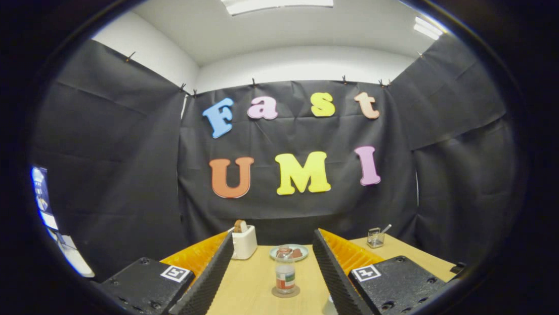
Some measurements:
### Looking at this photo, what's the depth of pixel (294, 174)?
1084 mm

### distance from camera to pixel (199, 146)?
1189 mm

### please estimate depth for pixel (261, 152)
1163 mm

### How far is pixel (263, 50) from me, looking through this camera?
1821 mm

